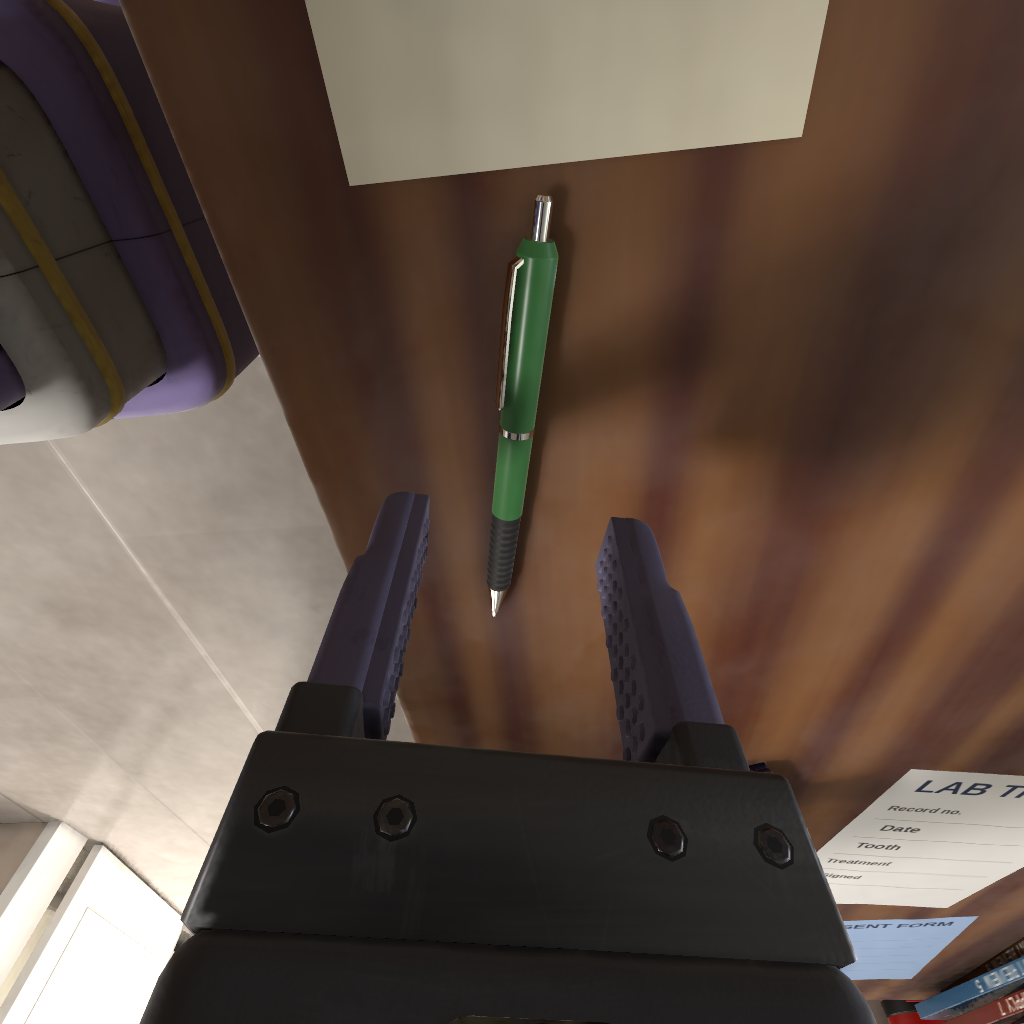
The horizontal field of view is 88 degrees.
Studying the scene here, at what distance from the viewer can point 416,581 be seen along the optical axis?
0.354 ft

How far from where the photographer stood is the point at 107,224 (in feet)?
1.114

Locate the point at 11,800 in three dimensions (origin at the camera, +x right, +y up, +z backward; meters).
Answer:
(-1.970, -1.136, -2.069)

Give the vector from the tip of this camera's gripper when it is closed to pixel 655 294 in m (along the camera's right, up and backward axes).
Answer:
(0.036, 0.060, -0.004)

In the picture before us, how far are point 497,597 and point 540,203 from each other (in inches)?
4.98

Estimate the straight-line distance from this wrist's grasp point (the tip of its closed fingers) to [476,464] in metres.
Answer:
0.044

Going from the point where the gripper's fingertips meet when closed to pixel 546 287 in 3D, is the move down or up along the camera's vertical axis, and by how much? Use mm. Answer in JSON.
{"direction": "up", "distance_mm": 58}

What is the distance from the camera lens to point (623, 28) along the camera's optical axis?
0.103 metres

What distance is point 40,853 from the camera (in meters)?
2.082

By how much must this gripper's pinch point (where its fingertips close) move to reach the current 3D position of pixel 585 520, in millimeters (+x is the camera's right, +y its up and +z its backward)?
(24, 2, -50)

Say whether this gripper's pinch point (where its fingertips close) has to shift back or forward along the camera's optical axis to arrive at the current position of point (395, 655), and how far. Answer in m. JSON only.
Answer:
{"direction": "back", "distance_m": 0.040}

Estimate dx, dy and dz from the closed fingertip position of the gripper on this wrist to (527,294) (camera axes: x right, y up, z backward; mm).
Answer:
(3, 57, 4)

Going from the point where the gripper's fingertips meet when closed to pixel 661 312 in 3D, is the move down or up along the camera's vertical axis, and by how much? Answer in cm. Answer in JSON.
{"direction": "up", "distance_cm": 5.7}

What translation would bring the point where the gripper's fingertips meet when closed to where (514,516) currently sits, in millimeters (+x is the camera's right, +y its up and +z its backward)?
(0, 3, -38)

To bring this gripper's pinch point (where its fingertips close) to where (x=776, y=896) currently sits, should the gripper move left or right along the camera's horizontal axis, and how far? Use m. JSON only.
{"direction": "right", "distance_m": 0.028}

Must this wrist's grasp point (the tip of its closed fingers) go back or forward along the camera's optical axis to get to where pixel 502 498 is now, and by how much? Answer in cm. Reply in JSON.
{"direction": "forward", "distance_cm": 3.3}

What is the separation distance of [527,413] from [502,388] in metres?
0.010

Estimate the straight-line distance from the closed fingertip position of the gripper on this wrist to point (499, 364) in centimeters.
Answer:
4.5

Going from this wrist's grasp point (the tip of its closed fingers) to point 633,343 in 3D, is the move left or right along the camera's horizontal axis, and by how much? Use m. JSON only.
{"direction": "right", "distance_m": 0.032}
